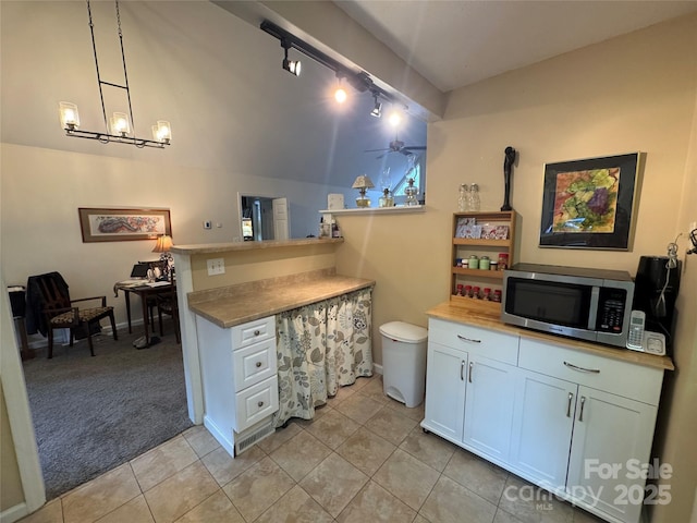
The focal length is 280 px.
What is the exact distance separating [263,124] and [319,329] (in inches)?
142

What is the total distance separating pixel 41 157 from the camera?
129 inches

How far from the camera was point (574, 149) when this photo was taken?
1671 millimetres

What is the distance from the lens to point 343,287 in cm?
243

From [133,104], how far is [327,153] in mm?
3255

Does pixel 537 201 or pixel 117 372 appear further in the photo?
pixel 117 372

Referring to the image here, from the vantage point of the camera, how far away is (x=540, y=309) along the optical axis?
1.54m

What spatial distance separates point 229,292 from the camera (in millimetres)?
2102

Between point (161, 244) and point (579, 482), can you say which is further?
point (161, 244)

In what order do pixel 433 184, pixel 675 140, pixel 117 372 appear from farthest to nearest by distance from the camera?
pixel 117 372 > pixel 433 184 > pixel 675 140

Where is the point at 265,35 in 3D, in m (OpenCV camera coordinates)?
(-0.90, -2.45, 3.02)

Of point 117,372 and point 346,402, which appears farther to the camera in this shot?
point 117,372

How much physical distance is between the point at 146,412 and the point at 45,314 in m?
2.06

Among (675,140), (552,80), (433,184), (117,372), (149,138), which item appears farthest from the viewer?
(149,138)

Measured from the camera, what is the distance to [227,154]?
4590mm

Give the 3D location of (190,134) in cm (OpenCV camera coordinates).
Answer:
(-226, -181, 396)

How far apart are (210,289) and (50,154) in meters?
3.23

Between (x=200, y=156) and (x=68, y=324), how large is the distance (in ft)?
9.16

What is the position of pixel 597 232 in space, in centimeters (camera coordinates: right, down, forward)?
(145, -17, 162)

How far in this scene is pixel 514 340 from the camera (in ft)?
5.17

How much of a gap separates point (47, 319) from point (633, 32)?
5.44m

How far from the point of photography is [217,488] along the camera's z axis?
1.57 m

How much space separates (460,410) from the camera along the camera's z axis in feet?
5.92
